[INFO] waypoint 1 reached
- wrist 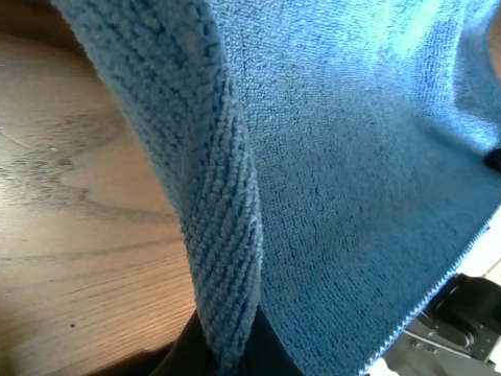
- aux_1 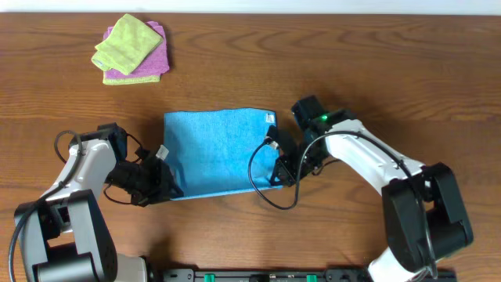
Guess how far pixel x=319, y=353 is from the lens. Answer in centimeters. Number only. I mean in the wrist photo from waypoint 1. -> 12.2
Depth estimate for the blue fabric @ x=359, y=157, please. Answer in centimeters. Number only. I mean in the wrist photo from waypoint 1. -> 17.5
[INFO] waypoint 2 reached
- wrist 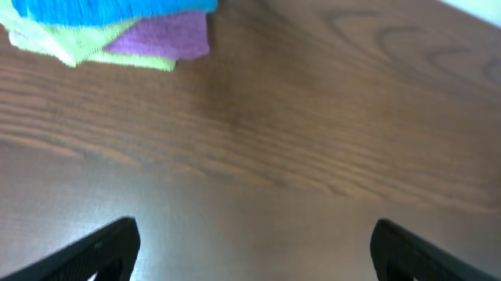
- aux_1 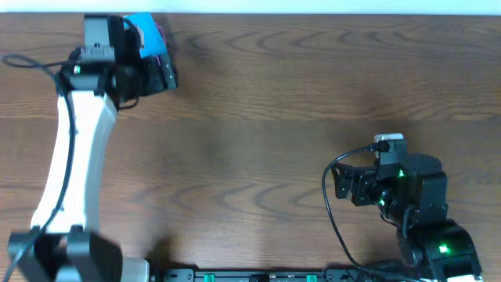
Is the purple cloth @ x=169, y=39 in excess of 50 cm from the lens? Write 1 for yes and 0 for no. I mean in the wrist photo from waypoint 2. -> 0
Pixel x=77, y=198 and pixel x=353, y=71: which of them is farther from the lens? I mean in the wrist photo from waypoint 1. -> pixel x=353, y=71
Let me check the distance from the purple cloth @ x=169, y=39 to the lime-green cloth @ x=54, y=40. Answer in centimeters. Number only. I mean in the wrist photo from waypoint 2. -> 9.4
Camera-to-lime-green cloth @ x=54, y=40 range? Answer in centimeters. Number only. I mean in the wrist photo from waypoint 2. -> 18.7
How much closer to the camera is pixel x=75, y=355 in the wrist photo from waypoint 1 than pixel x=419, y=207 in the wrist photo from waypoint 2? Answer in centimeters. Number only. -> 22.6
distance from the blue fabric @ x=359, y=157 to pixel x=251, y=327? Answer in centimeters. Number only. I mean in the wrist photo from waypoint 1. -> 12.5
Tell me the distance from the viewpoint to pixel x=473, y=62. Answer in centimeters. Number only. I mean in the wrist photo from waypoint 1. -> 21.9
